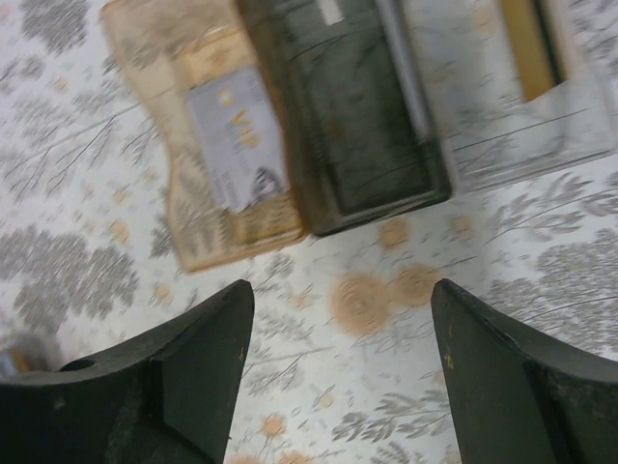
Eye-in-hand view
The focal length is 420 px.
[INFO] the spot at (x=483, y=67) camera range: 257 mm
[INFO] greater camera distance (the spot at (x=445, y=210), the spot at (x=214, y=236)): the spot at (x=214, y=236)
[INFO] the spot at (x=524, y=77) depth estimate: 242 mm
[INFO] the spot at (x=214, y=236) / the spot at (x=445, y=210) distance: 167 mm
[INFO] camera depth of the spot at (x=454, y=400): 115 mm
